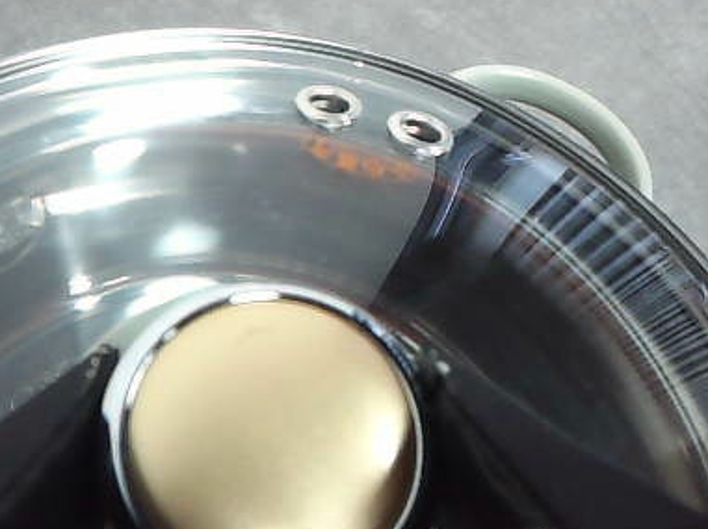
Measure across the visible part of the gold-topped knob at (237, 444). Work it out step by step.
True span ≈ 3.4 cm
Endpoints: (129, 444), (413, 444)
Span in pixels = 413 - 129 = 284 px
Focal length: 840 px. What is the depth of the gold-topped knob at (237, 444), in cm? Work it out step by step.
Depth = focal length × true span / span in pixels = 840 × 3.4 / 284 = 10.1 cm
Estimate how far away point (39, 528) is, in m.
0.09
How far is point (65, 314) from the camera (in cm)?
20.3
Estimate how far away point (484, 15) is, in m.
0.43
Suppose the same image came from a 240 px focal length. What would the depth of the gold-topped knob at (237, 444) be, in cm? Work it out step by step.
Depth = focal length × true span / span in pixels = 240 × 3.4 / 284 = 2.9 cm
